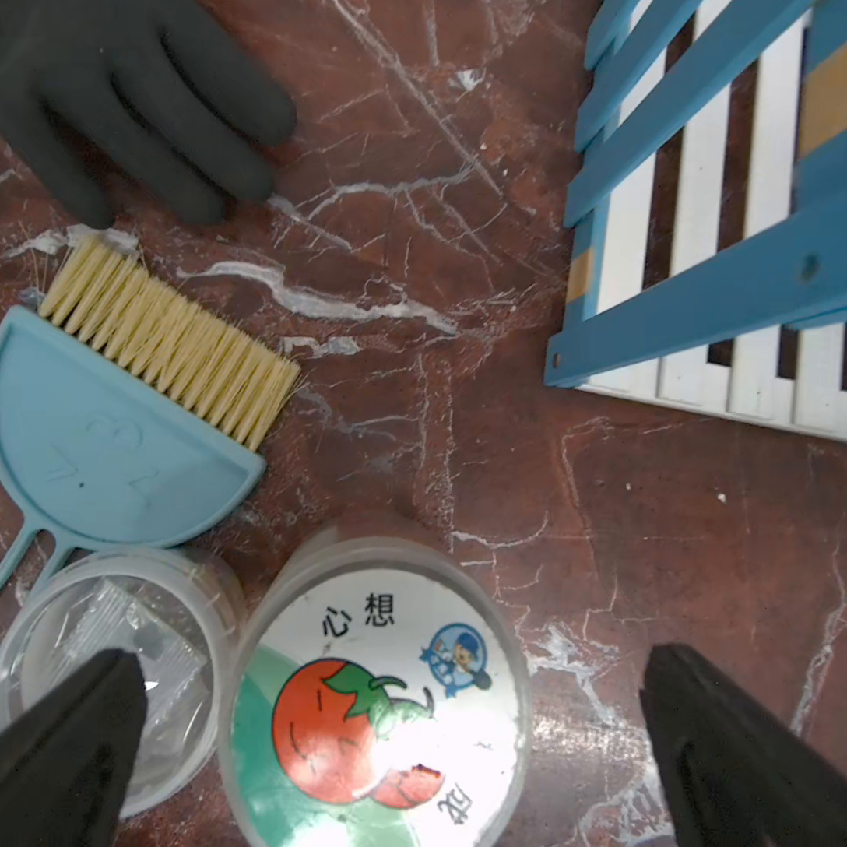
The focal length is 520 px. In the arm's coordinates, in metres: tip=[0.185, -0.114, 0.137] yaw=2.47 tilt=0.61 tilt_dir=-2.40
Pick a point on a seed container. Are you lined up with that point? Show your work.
Seed container: pixel (377, 689)
Where the gripper would land if it went straight down: (375, 604)
Offset right in the picture ~ 0.001 m
Offset up in the picture ~ -0.020 m
Picture right, in the arm's axes = (cos(yaw), sin(yaw)) = (cos(2.47), sin(2.47)) = (-0.783, 0.622)
Picture up, in the arm's axes = (-sin(yaw), cos(yaw)) = (-0.622, -0.783)
Move = offset right * picture right + offset up * picture up = 0.001 * (-0.783, 0.622) + (-0.020) * (-0.622, -0.783) = (0.012, 0.016) m
Goal = tip + move = (0.185, -0.114) + (0.012, 0.016) = (0.197, -0.098) m
Distance to move = sqrt(0.012**2 + 0.016**2) = 0.02000 m
Lined up (within 0.02 m)? 0.02000 >= 0.02, so no
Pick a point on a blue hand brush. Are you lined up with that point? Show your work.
Blue hand brush: pixel (132, 397)
Where the gripper would land if it went straight down: (375, 604)
Offset right in the picture ~ -0.094 m
Offset up in the picture ~ 0.059 m
Picture right, in the arm's axes = (cos(yaw), sin(yaw)) = (cos(2.47), sin(2.47)) = (-0.783, 0.622)
Picture up, in the arm's axes = (-sin(yaw), cos(yaw)) = (-0.622, -0.783)
Move = offset right * picture right + offset up * picture up = -0.094 * (-0.783, 0.622) + 0.059 * (-0.622, -0.783) = (0.037, -0.105) m
Goal = tip + move = (0.185, -0.114) + (0.037, -0.105) = (0.222, -0.219) m
Distance to move = sqrt(0.037**2 + (-0.105)**2) = 0.111 m
Lined up (within 0.02 m)? 0.111 >= 0.02, so no
